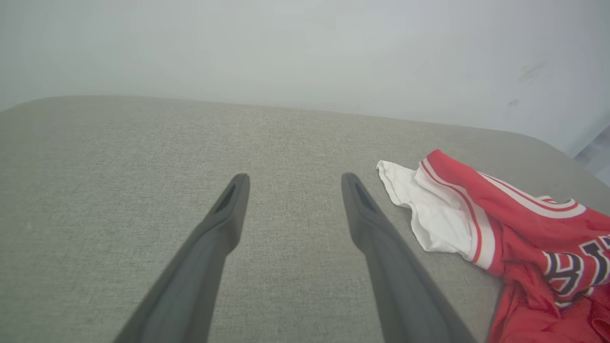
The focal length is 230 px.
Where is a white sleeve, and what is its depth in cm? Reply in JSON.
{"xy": [439, 222], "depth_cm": 23.6}
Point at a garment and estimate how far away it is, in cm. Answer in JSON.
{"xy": [536, 239], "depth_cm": 19.5}
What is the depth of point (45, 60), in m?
0.454
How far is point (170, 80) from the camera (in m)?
0.514
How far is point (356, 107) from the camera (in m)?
0.616
